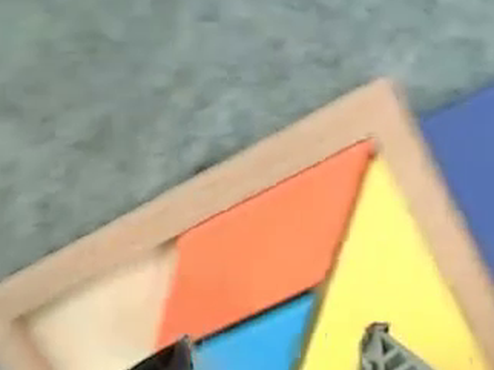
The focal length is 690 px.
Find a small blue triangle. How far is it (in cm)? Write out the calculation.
Location: (246, 363)
Opposite edges: (220, 332), (298, 354)
Size in the image = √((298 - 220)² + (354 - 332)²) = 81 px
True size ≈ 2.0 cm
Depth = focal length · true size / size in the image = 690 · 2.0 / 81 = 17.0 cm
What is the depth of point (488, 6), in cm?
15.0
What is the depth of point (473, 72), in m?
0.15
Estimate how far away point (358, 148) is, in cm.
15.4
